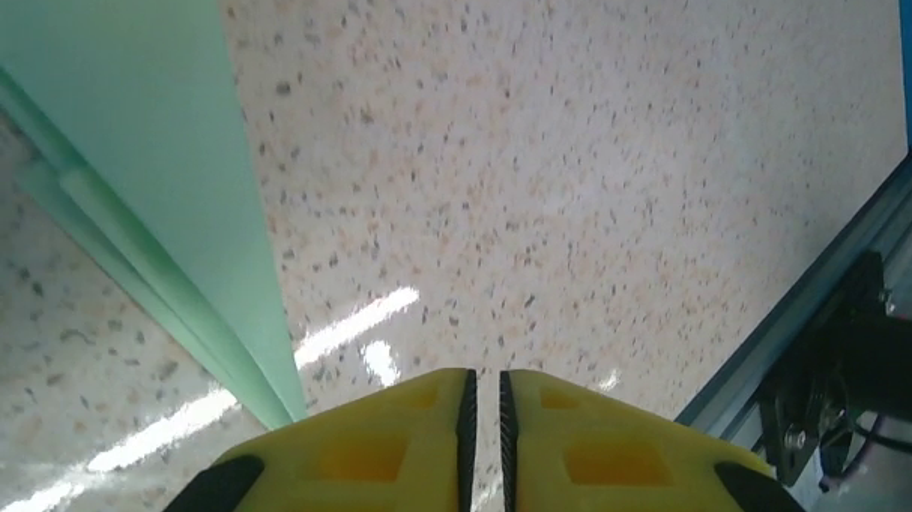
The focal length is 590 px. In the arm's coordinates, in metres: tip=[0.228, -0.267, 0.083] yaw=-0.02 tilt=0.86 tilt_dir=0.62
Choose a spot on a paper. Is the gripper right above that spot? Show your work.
Paper: pixel (111, 42)
Spot straight below the gripper: (290, 313)
Gap right in the image: about -0.039 m
Gap up in the image: about 0.063 m
Image right, in the arm's axes = (cos(yaw), sin(yaw)) = (cos(-0.02), sin(-0.02)) = (1.000, -0.020)
Image up, in the arm's axes = (-sin(yaw), cos(yaw)) = (0.020, 1.000)
Move = gap right * image right + gap up * image up = -0.039 * (1.000, -0.020) + 0.063 * (0.020, 1.000) = (-0.038, 0.064) m
New position = tip + move = (0.228, -0.267) + (-0.038, 0.064) = (0.190, -0.203) m
Distance to move = sqrt((-0.038)^2 + 0.064^2) = 0.074 m
Lined up (within 0.02 m)? 0.074 >= 0.02, so no
